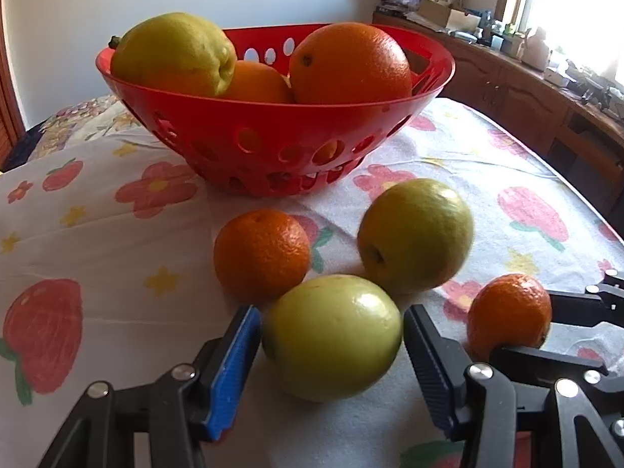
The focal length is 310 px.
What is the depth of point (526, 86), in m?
1.043
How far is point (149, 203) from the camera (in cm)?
19.1
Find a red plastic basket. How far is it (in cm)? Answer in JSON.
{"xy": [256, 148], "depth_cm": 13.5}
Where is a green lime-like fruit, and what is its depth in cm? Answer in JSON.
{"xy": [415, 232], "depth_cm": 13.1}
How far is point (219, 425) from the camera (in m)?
0.064
